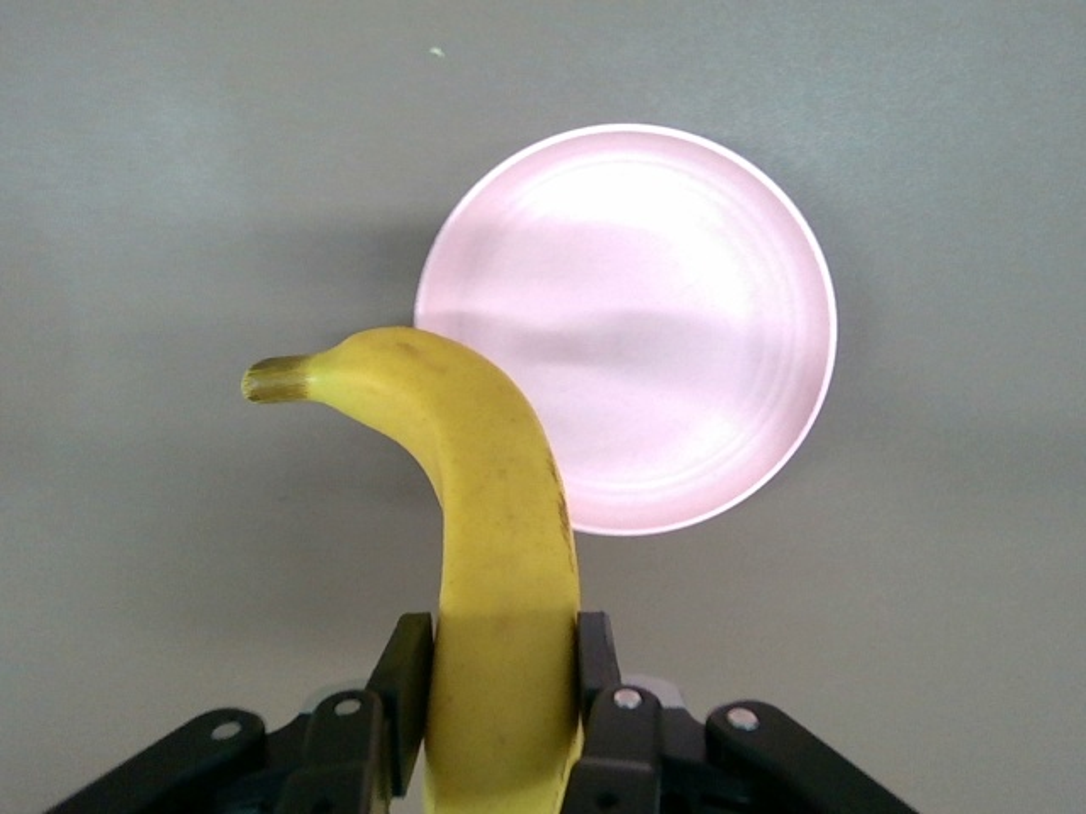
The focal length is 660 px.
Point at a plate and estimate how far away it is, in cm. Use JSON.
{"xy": [628, 267], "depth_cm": 31.4}
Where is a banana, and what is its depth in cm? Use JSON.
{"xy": [503, 745], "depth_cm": 12.2}
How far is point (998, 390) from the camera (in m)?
0.315
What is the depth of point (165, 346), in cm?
37.4
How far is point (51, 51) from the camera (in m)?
0.331
